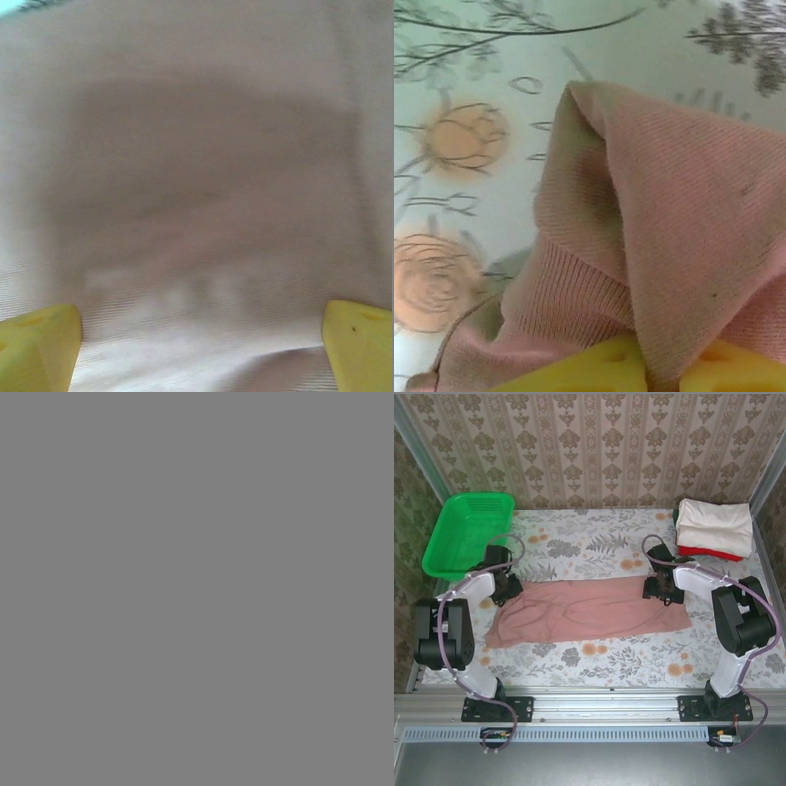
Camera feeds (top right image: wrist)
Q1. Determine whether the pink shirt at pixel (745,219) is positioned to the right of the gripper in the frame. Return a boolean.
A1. true

